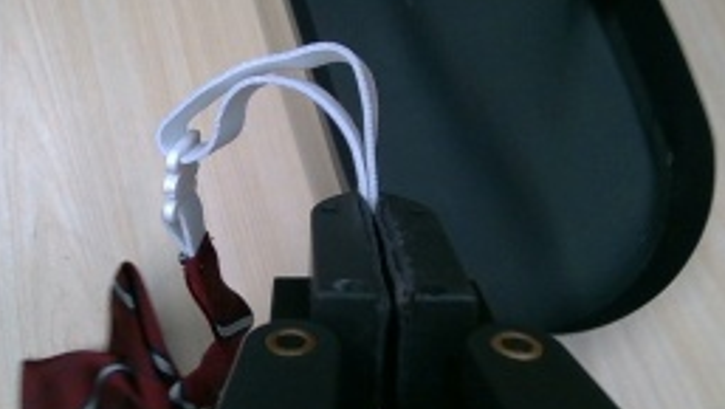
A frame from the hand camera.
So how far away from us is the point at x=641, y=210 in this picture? 0.289 meters.
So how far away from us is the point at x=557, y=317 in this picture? 0.273 meters.
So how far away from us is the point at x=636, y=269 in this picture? 0.283 meters.
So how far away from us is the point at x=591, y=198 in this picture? 0.287 meters.
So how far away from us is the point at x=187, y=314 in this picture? 0.258 meters.
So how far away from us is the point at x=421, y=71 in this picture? 0.291 meters.
